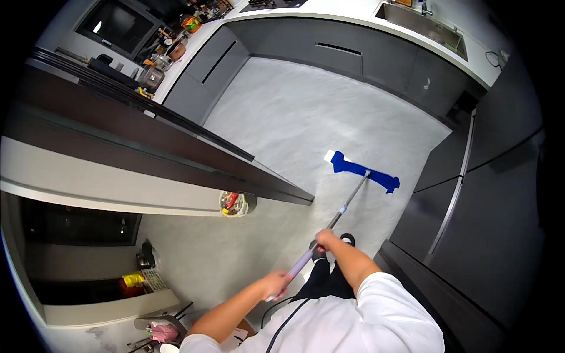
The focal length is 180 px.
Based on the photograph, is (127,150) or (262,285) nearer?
(127,150)

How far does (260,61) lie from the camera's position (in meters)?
1.811

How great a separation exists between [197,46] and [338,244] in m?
2.098

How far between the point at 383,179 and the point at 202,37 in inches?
88.04

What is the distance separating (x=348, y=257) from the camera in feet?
1.520

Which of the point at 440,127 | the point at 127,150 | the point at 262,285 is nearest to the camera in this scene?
the point at 127,150

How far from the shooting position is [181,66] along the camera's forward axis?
1366mm

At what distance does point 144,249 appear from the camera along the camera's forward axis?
2.056 metres

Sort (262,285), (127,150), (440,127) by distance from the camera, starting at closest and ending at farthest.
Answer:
(127,150) < (262,285) < (440,127)

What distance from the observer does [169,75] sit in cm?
141.4

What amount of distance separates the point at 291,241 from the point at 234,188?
5.387 ft

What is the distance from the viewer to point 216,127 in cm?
186.5

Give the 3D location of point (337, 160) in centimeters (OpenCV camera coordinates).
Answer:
(50.4, -19.3, 137.8)

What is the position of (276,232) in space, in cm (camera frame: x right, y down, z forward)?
(1.8, 47.5, 175.7)

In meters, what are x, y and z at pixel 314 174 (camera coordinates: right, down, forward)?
(0.331, -0.088, 1.477)

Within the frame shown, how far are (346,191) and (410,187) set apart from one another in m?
0.526

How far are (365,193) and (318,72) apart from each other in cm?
125.7

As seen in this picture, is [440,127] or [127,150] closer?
[127,150]

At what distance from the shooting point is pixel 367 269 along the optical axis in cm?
37.3

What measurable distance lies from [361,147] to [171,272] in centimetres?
255.4

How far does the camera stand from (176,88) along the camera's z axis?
1.477 meters

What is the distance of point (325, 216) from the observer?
138.4 cm
